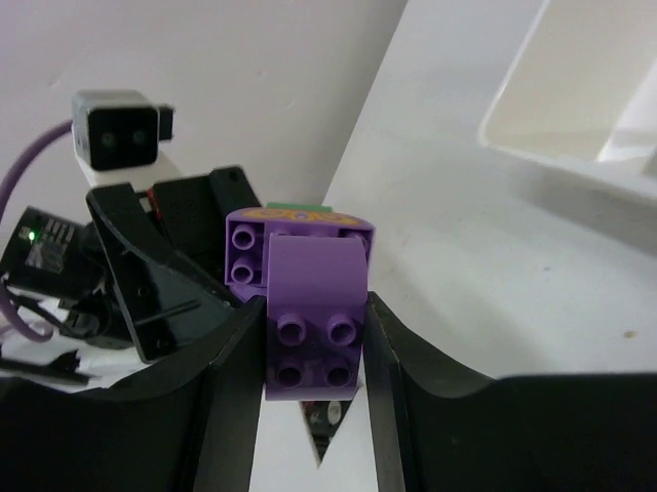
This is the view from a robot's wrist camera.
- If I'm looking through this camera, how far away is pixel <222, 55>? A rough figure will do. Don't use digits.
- six hundred forty-eight millimetres
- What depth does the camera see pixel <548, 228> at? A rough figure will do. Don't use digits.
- two hundred ninety-seven millimetres
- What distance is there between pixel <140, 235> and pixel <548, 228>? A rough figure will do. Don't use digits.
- two hundred seventy-four millimetres
